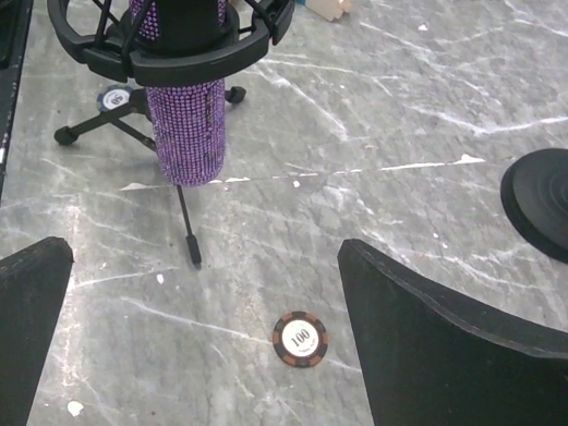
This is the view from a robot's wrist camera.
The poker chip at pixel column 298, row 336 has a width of 40 mm.
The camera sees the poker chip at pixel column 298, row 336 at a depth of 343 mm.
